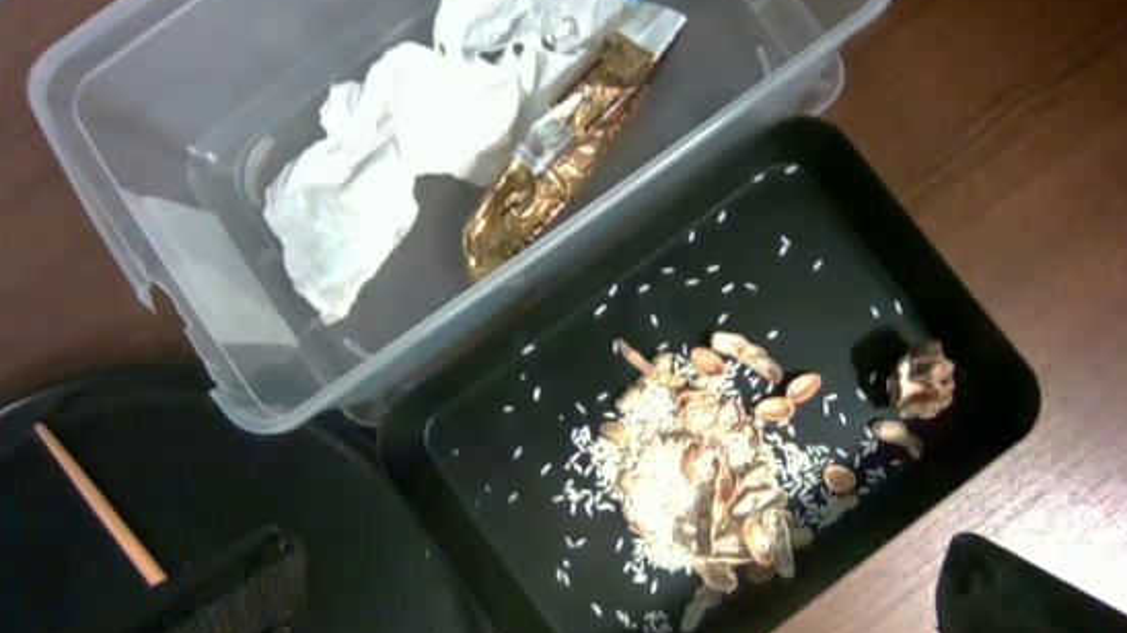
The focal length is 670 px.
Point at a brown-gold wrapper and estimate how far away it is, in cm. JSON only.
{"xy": [566, 144], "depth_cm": 33.9}
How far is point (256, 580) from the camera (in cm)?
8.3
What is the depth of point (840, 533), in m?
0.333
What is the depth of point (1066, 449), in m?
0.340
